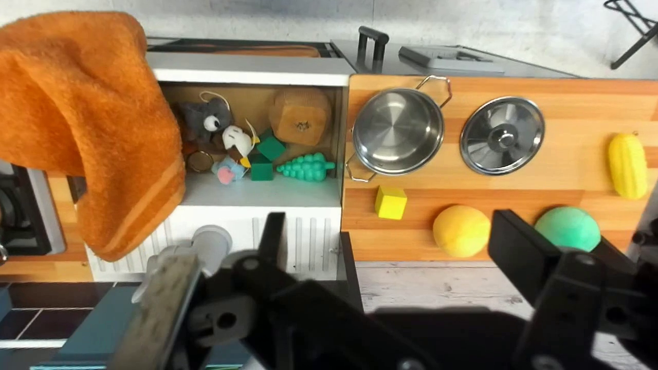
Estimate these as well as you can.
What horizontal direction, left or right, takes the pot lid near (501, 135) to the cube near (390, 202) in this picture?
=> Left.
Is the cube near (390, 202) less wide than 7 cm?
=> Yes.
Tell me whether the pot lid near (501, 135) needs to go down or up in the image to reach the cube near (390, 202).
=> Down.
